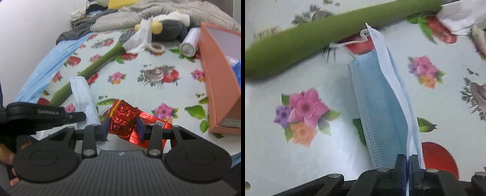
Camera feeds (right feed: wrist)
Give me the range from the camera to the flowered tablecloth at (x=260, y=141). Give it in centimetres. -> About 18.1 centimetres.
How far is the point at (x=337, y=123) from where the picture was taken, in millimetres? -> About 215 millimetres.
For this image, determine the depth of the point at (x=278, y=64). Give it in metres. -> About 0.207 metres.
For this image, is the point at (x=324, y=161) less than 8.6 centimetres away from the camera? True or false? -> False.
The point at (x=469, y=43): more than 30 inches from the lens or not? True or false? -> False.
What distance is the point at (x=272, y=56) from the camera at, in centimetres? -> About 19.9 centimetres.
